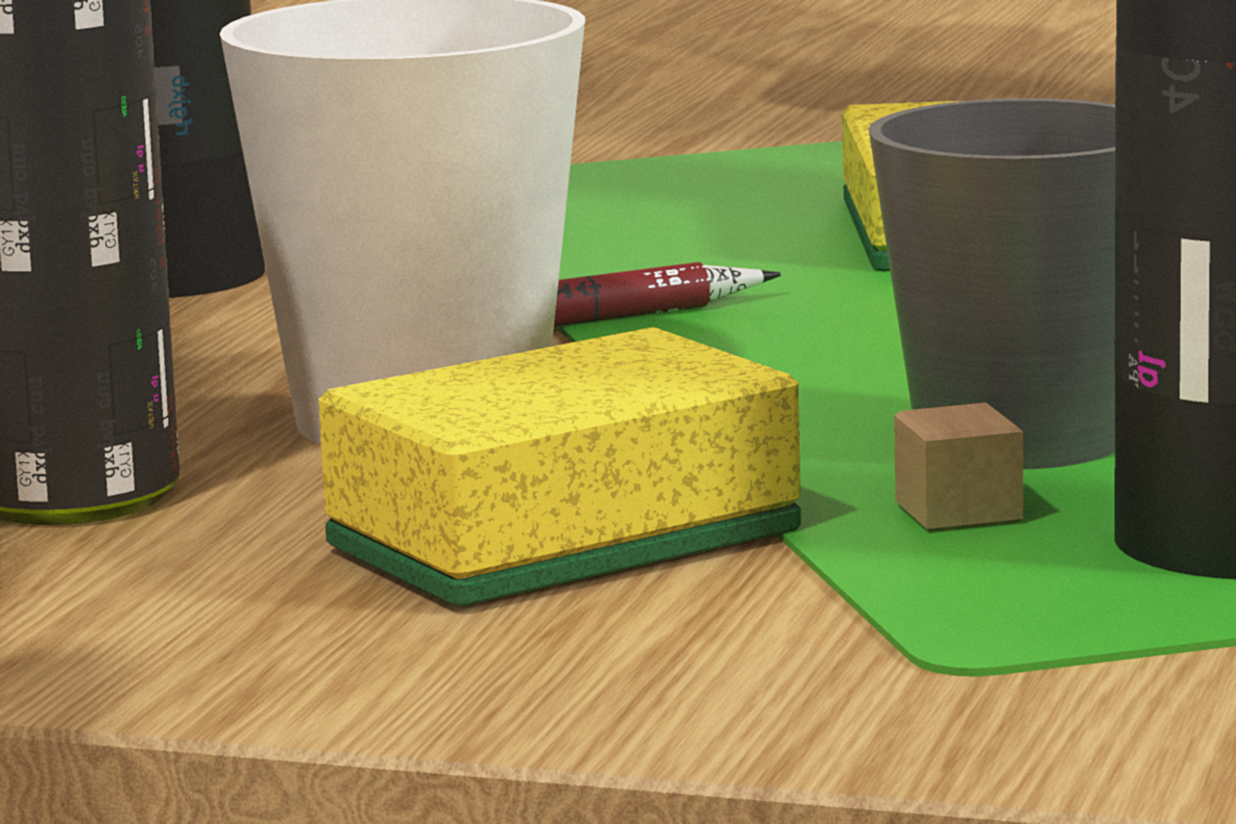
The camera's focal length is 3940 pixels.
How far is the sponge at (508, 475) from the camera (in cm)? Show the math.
Physical size ~ 11.1 cm
Edge pixels: (324, 511), (798, 420)
Apparent size = sqrt((798 - 324)**2 + (511 - 420)**2) = 483 px
Depth = focal length * physical size / apparent size = 3940 * 11.1 / 483 = 90.5 cm
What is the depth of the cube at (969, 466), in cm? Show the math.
Physical size ~ 3.1 cm
Edge pixels: (895, 468), (1022, 465)
Apparent size = sqrt((1022 - 895)**2 + (468 - 465)**2) = 127 px
Depth = focal length * physical size / apparent size = 3940 * 3.1 / 127 = 96.2 cm
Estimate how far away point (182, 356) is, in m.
1.087
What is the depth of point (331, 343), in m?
0.981
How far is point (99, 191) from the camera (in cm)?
91.6
